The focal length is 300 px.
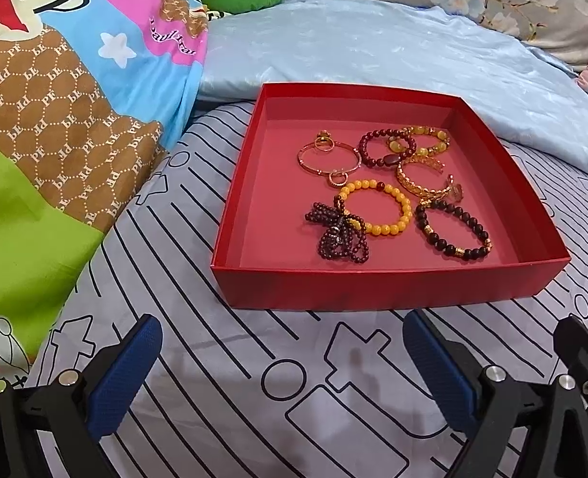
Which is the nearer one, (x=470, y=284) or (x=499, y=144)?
(x=470, y=284)

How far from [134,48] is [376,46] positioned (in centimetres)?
39.3

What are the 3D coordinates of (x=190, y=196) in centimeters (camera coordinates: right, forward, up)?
(-9.1, 24.8, 3.7)

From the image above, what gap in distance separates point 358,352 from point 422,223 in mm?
114

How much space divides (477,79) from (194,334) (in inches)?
20.61

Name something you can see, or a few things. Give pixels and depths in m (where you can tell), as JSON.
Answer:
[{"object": "yellow bead bracelet", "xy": [400, 227]}, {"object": "light blue blanket", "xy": [400, 49], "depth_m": 0.424}, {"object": "gold bangle", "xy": [328, 157]}, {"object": "black bead bracelet", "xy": [453, 246]}, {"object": "cartoon monkey quilt", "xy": [15, 131]}, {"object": "dark red bead strand", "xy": [340, 239]}]

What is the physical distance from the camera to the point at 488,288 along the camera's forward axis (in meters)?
0.16

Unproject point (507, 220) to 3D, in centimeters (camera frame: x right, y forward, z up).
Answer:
(19.4, 21.7, 1.4)

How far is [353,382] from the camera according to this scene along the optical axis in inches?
6.11

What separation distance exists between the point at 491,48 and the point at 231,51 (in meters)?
0.72

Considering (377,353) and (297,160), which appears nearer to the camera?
(377,353)

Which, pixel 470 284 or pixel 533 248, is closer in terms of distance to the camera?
pixel 470 284

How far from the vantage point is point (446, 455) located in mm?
121

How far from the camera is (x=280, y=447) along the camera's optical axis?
0.13 metres

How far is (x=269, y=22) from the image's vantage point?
1.801 feet

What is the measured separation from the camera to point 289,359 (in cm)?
16.5

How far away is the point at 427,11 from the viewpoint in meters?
0.68

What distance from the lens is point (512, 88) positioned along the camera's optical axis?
14.47 inches
